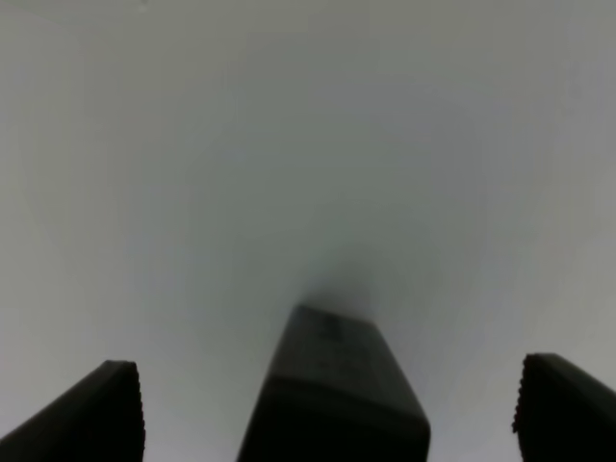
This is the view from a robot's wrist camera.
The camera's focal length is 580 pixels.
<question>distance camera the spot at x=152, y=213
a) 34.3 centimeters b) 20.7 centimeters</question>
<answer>b)</answer>
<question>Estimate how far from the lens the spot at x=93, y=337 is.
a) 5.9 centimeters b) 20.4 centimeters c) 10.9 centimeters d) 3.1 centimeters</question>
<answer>b)</answer>
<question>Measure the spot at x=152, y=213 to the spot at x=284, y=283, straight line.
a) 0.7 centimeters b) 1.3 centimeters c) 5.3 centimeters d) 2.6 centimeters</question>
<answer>c)</answer>
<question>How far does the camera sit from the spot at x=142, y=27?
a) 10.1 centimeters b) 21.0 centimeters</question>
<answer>b)</answer>
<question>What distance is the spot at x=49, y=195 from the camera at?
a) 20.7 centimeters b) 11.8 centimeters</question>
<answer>a)</answer>
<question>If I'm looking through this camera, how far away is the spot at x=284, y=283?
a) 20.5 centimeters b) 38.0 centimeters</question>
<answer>a)</answer>
